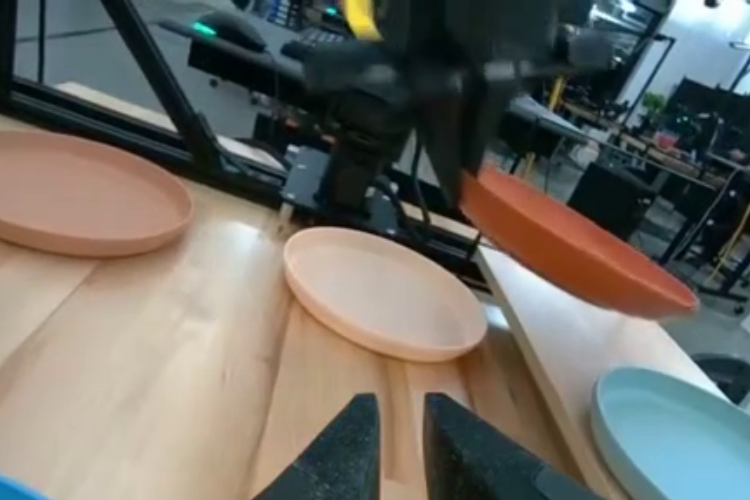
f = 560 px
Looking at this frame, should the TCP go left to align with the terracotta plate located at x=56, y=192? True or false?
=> true
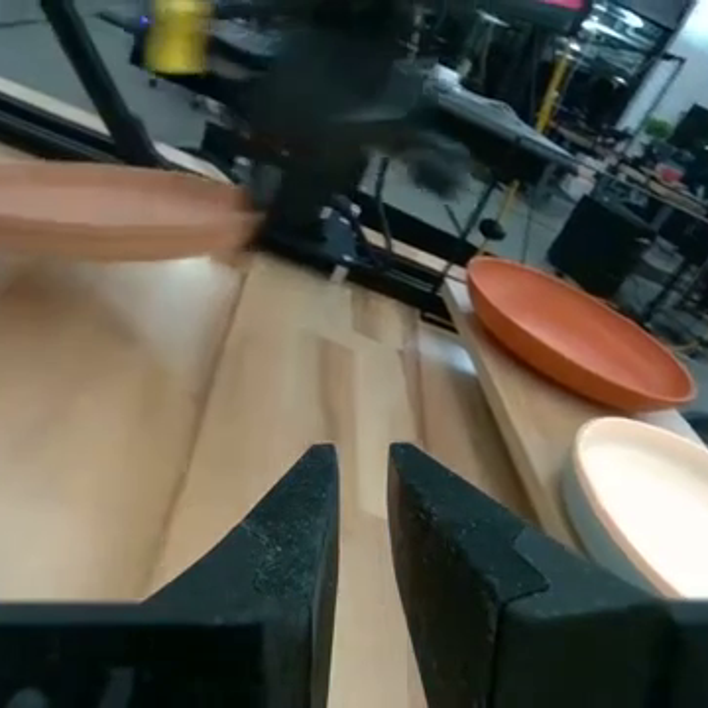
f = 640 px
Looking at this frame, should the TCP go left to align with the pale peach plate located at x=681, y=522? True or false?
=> false
